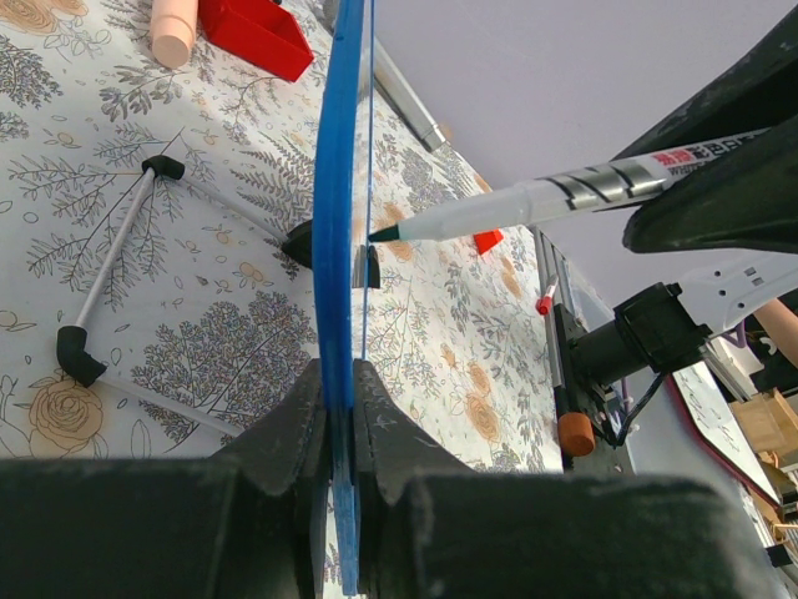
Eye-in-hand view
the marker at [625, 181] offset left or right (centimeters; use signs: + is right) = +6
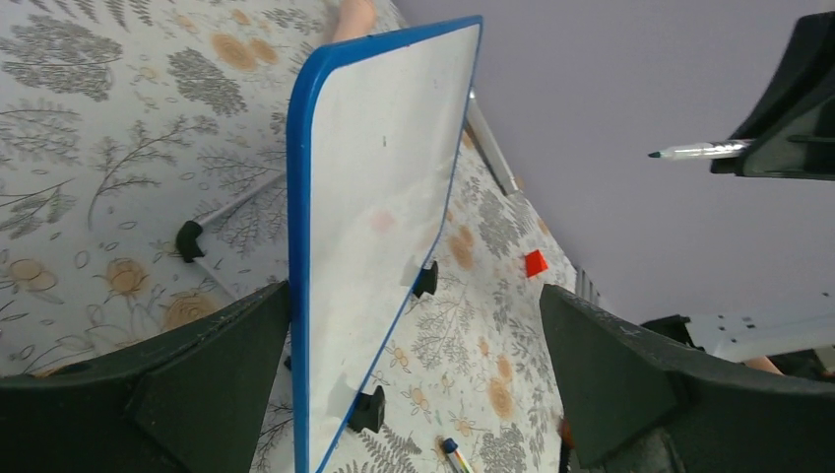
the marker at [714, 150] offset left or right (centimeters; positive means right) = +18
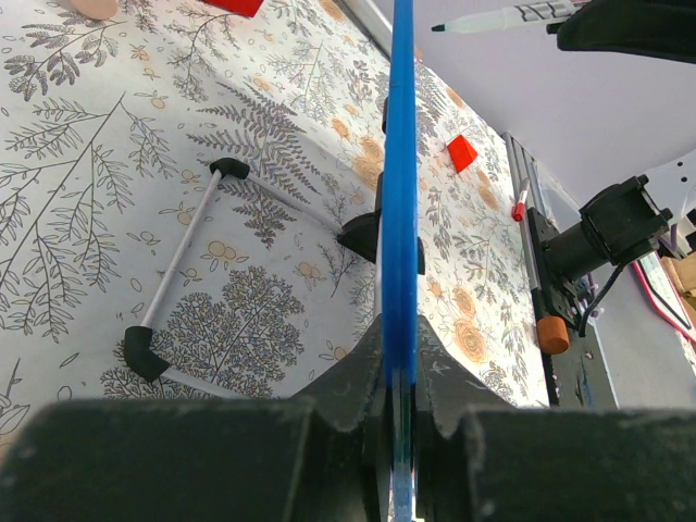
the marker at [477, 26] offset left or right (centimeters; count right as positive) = +4
